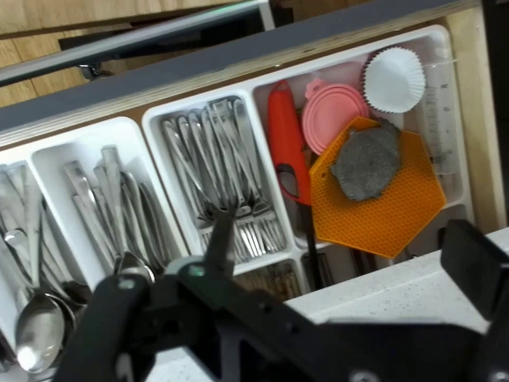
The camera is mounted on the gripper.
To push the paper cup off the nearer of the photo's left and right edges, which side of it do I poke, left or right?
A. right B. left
B. left
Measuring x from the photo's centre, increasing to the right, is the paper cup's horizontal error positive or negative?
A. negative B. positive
B. positive
